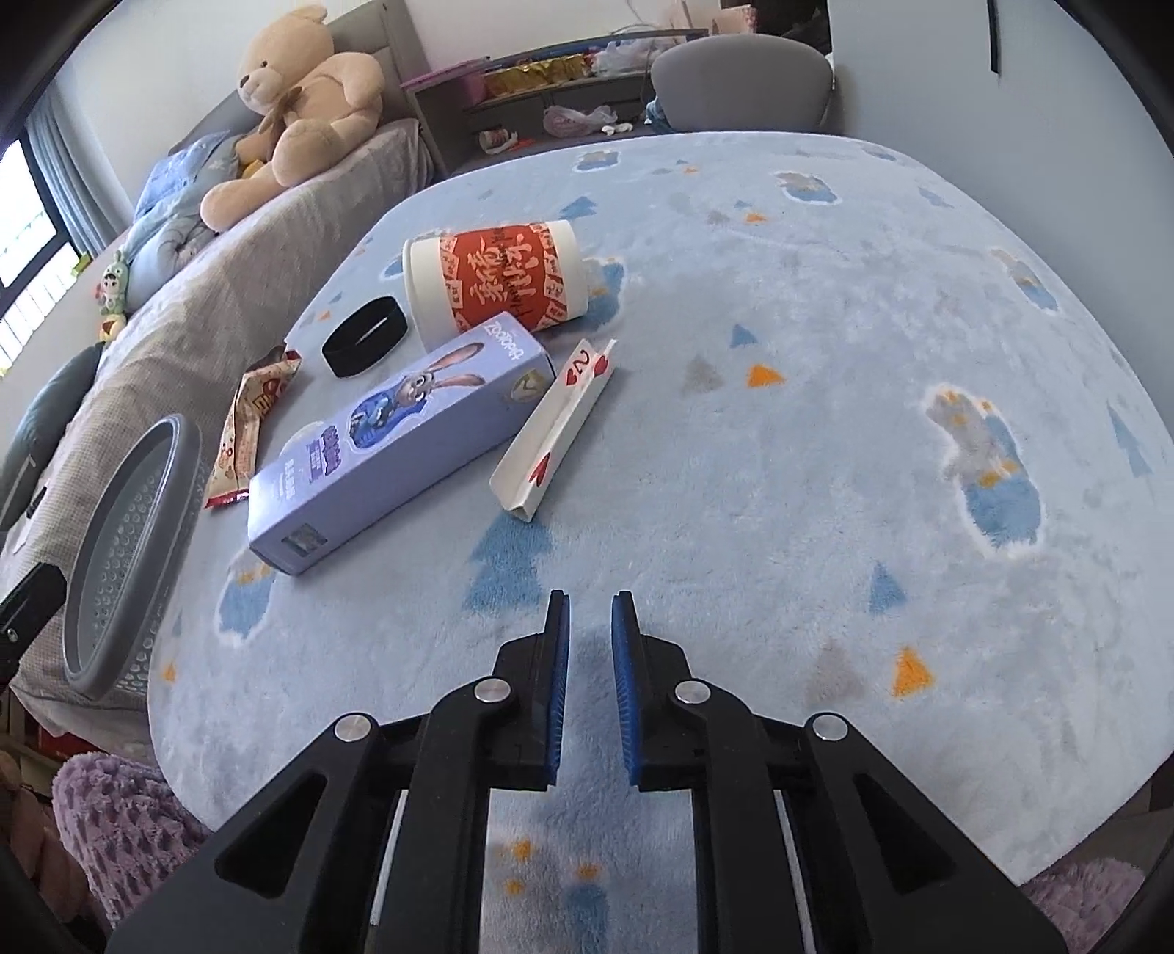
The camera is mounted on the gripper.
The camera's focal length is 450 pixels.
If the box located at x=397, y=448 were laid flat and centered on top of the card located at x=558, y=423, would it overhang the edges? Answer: yes
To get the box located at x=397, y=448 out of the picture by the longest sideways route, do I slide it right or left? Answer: right
